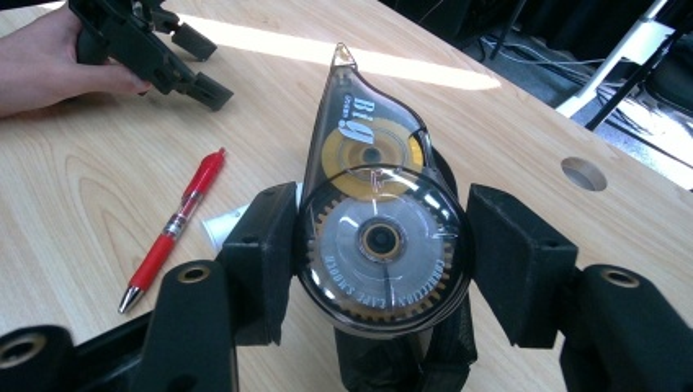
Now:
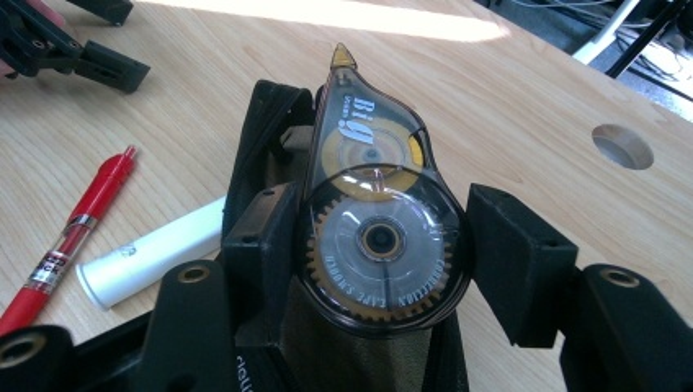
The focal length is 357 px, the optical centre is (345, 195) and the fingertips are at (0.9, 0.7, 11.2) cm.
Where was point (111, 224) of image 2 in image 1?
[211, 202]
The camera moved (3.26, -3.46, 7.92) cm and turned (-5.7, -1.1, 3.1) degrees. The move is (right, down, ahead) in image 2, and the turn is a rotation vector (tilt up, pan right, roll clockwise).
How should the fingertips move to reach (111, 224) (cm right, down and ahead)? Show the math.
Match in image 1: (211, 202)
Lens distortion: small
Without the rotation = (211, 202) rotated by (5.7, 1.1, -3.1) degrees = (218, 174)
Disparity in x = 218 - 111 = 107 px
Pixels from centre = 218 - 345 = -127 px
Depth = (focal length * move right - pixels from centre * move ahead) / disparity = (357 * 3.26 - (-127) * 7.92) / 107 = (1163.82 - (-1005.84)) / 107 = 2169.66 / 107 = 20.3 cm
Right of the camera ~ -13.5 cm
Down from the camera ~ 1.7 cm
Offset = (right, down, depth) - fingertips = (-13.5, 1.7, 20.3) - (0.9, 0.7, 11.2) = (-14.4, 1.0, 9.1) cm
Would closing now pinch that exact spot? no
